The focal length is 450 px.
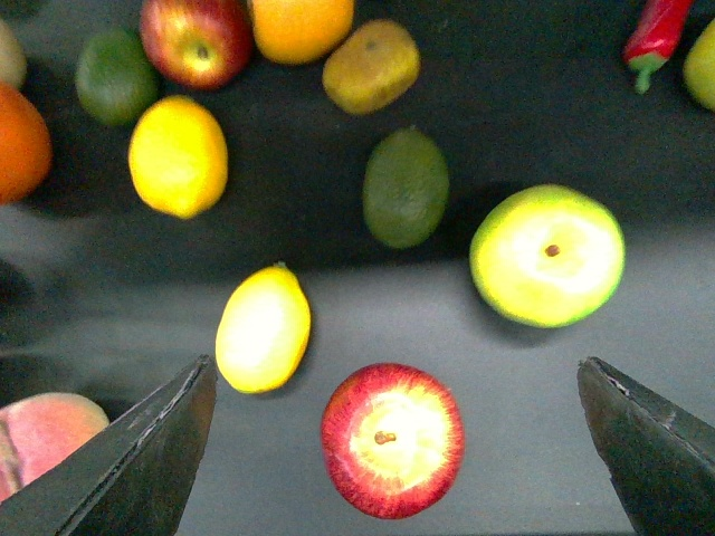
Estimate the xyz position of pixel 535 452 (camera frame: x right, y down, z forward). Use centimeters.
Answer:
(11.5, 11.6, 28.7)

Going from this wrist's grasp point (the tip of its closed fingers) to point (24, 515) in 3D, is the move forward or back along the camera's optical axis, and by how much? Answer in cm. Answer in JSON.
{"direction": "back", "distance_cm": 4.3}

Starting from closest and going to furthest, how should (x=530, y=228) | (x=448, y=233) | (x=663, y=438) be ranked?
(x=663, y=438) < (x=530, y=228) < (x=448, y=233)

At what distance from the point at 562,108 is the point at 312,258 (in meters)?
0.23

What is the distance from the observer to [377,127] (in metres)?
0.35

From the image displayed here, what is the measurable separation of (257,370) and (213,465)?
0.09m

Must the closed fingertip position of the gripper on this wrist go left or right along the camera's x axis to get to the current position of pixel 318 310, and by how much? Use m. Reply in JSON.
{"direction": "left", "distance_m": 0.036}

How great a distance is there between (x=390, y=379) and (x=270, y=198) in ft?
0.59

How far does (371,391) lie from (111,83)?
311mm

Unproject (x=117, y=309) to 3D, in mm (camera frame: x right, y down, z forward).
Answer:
(-188, 29, 347)

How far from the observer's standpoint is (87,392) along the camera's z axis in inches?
13.00

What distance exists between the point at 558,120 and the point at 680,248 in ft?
0.42

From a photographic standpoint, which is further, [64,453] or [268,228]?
[268,228]

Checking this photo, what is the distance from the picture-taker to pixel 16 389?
0.34 m

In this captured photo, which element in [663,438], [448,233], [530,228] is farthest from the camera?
[448,233]

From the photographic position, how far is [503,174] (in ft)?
1.09

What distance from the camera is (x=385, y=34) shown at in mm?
329

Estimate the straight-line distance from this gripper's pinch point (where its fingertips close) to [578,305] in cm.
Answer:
18.9

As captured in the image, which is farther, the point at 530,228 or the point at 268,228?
the point at 268,228

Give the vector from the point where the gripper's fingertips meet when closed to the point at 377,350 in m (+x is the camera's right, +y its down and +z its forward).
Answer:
(0.005, 0.031, 0.210)

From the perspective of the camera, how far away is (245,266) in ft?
1.12

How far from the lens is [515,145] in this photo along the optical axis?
0.34 meters

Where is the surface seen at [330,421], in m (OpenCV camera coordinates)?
(-0.016, 0.086, 0.258)

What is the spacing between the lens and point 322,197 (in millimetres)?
348

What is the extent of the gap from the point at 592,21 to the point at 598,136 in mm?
100

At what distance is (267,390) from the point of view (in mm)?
289
